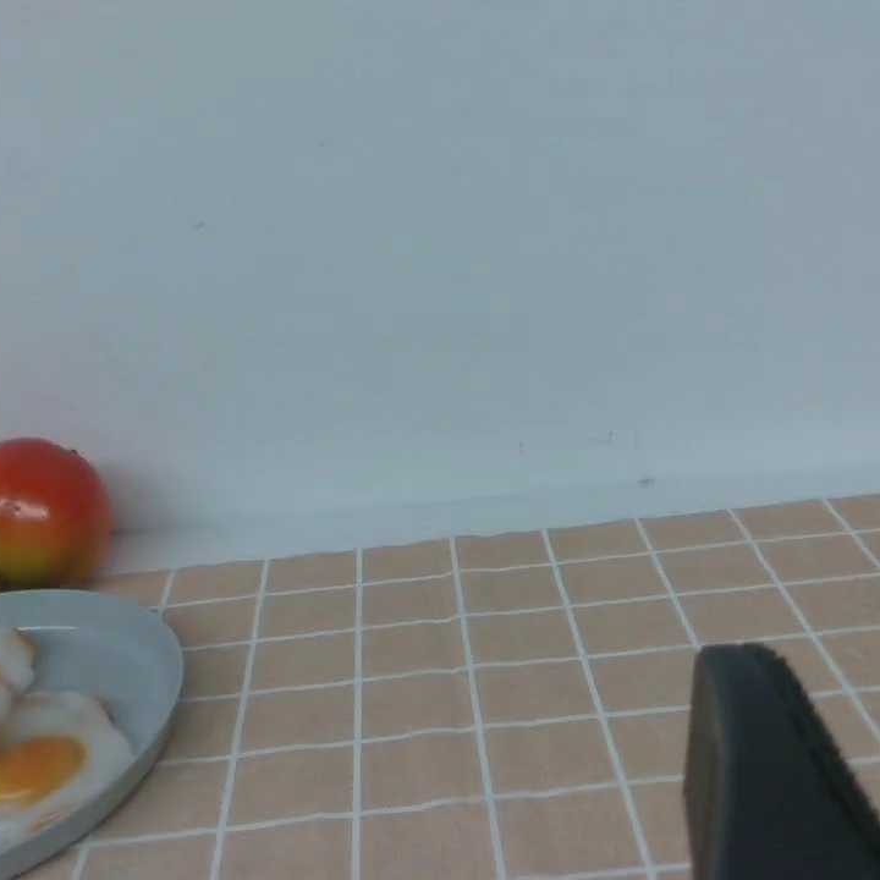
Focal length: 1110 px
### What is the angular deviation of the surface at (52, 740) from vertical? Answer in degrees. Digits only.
83

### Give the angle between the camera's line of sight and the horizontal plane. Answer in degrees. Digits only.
24

